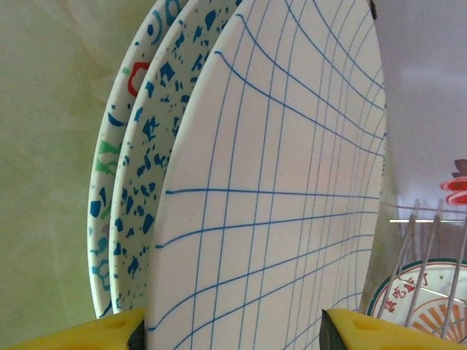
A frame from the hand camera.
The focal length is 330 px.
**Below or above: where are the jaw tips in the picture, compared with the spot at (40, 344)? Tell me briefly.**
The jaw tips appear above the spot at (40, 344) in the picture.

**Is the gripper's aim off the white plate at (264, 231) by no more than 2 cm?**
yes

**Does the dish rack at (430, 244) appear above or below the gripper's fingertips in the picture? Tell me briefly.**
The dish rack at (430, 244) appears above the gripper's fingertips in the picture.

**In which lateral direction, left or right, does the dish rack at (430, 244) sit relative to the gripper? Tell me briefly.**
Right.

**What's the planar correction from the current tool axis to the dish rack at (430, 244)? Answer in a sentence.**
Go 21.3 cm right and 15.5 cm down.

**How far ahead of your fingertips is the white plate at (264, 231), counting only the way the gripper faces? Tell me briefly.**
4.1 cm forward.

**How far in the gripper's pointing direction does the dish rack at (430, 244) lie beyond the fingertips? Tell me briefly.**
Roughly 23.8 cm.

